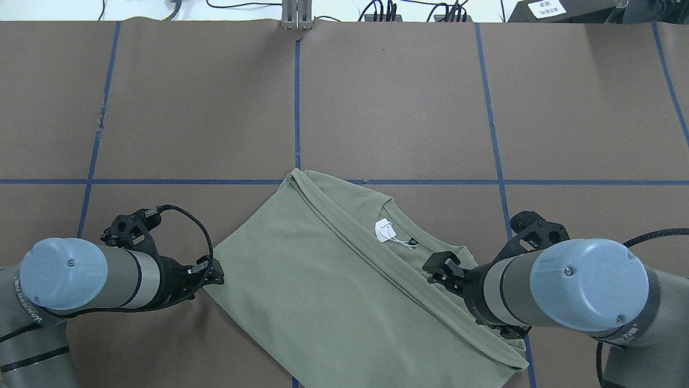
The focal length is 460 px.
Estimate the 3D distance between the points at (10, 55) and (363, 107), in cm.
76.6
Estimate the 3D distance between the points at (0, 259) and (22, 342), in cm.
39.2
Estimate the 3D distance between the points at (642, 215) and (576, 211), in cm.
12.6
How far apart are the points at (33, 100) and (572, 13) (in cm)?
124.3
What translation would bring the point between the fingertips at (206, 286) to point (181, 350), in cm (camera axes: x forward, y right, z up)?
-0.6, -4.0, -10.9
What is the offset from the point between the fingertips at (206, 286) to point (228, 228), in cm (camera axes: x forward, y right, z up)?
7.1, 2.5, 10.1
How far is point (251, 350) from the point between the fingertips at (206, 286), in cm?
13.4
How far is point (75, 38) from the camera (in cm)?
102.4
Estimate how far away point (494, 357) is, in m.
0.765
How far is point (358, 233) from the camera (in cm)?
85.0
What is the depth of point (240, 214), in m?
0.875
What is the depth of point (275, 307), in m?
0.796
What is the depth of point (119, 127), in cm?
93.6
